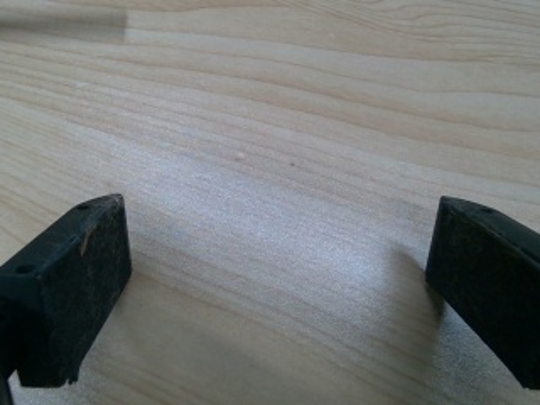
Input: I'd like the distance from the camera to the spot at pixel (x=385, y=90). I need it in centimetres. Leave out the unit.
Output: 13.5
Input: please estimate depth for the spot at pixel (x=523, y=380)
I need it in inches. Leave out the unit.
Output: 2.7
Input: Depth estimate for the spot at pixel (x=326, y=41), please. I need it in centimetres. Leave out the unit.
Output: 14.4
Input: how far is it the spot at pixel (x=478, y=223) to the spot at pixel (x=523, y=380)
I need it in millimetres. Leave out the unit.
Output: 30
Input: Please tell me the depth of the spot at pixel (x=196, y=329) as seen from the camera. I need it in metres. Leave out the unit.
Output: 0.093
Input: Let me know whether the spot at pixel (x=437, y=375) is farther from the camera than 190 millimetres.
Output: no
